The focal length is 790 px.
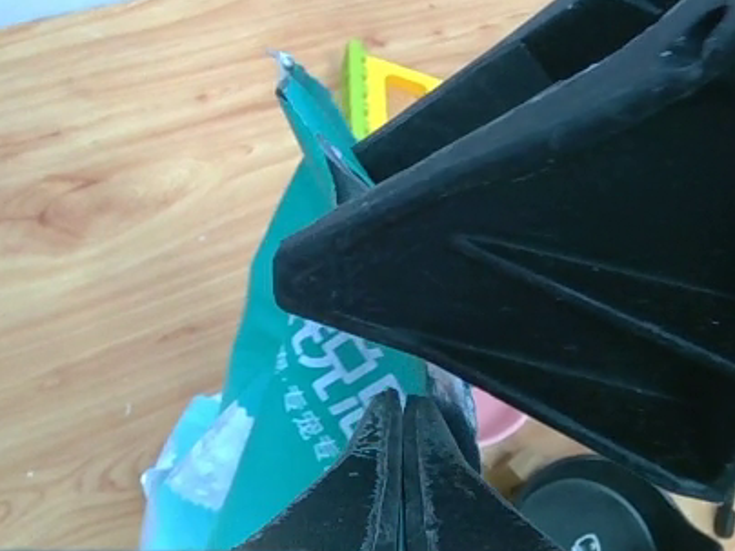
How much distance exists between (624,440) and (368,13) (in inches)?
23.10

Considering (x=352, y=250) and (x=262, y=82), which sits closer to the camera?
(x=352, y=250)

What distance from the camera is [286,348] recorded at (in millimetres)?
177

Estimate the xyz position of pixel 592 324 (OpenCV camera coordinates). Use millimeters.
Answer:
(34, 7, 117)

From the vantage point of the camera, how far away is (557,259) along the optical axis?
0.368ft

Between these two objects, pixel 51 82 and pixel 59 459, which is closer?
pixel 59 459

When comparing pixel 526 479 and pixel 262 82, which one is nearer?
pixel 526 479

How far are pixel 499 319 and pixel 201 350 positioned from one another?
40.8cm

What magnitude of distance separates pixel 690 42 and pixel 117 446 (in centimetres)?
44.7

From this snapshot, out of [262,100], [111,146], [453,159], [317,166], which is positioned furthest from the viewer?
[262,100]

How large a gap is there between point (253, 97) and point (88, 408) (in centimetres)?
25.6

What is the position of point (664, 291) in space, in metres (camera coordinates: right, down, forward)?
(0.042, 0.002, 0.108)

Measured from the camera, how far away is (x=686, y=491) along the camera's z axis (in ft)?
0.37

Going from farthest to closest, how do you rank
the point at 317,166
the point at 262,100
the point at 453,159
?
the point at 262,100, the point at 317,166, the point at 453,159

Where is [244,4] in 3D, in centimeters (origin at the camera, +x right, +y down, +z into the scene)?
(-9.5, -21.0, 62.9)

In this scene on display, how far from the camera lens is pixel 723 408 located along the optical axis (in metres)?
0.11

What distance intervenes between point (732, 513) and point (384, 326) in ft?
1.61

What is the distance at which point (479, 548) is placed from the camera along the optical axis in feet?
0.25

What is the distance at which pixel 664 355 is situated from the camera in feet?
0.38

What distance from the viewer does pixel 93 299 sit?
0.51 meters

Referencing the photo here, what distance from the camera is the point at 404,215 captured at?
0.12 metres

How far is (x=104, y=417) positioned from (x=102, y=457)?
2.4cm

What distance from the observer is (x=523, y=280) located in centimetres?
11.6
